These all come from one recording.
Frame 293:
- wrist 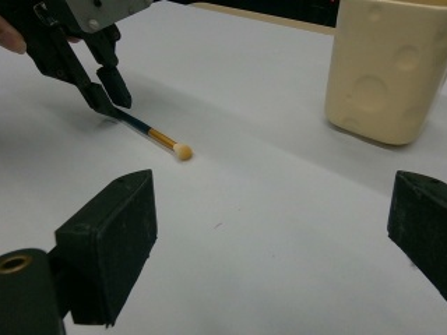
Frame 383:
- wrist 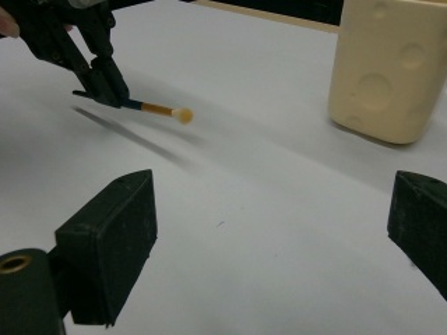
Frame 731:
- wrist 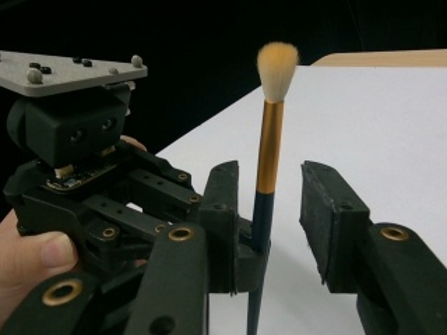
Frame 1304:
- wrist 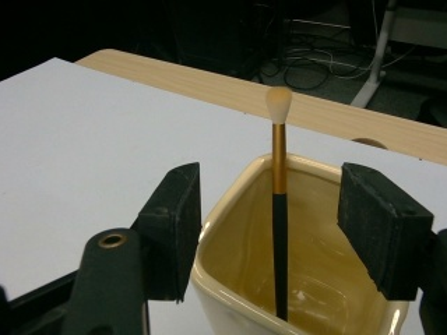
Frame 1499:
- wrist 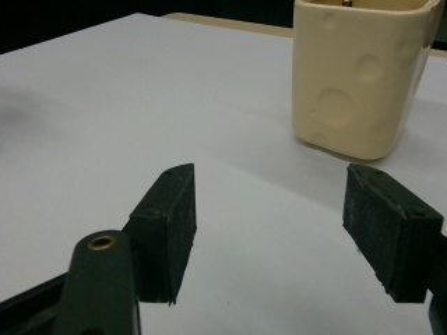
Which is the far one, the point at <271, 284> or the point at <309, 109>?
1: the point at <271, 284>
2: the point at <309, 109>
2: the point at <309, 109>

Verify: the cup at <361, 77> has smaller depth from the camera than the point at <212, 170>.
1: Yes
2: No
1: Yes

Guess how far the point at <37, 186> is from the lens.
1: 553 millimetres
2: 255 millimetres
2: 255 millimetres

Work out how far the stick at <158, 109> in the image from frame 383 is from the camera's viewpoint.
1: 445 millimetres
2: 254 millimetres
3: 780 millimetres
2: 254 millimetres

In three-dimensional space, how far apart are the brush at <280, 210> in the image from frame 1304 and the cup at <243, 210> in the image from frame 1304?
18 millimetres

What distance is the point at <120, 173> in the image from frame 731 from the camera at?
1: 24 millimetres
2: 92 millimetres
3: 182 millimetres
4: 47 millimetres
3: 182 millimetres

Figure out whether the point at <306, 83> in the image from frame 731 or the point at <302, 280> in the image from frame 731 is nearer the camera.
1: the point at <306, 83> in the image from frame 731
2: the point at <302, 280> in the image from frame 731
2: the point at <302, 280> in the image from frame 731

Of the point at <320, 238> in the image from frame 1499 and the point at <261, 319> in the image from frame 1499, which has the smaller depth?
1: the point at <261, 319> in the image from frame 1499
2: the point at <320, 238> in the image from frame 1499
1: the point at <261, 319> in the image from frame 1499

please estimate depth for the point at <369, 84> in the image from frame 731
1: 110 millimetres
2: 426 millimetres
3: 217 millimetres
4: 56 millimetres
2: 426 millimetres

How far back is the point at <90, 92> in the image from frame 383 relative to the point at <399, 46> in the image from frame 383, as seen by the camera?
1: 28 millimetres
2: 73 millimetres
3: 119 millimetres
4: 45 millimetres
2: 73 millimetres

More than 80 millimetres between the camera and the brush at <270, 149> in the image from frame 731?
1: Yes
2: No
1: Yes

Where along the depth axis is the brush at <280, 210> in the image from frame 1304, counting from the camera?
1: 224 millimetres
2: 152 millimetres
2: 152 millimetres

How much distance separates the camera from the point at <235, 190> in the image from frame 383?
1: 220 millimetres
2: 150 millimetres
1: 220 millimetres

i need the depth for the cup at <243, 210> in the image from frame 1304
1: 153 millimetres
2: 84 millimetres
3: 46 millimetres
1: 153 millimetres

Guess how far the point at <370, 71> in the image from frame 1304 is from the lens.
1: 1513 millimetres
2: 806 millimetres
1: 1513 millimetres

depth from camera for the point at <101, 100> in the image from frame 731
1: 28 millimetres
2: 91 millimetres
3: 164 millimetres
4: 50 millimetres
3: 164 millimetres

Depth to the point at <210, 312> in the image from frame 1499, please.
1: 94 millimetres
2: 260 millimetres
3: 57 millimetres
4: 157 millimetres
4: 157 millimetres

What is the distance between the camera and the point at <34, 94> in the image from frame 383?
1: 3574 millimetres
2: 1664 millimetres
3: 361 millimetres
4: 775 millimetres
3: 361 millimetres

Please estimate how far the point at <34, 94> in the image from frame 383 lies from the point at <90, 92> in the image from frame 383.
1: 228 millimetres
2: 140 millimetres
2: 140 millimetres

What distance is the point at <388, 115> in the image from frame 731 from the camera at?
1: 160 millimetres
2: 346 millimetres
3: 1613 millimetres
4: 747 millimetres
2: 346 millimetres

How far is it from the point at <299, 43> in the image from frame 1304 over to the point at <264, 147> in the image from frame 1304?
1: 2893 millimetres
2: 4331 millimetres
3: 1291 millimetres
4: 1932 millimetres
4: 1932 millimetres

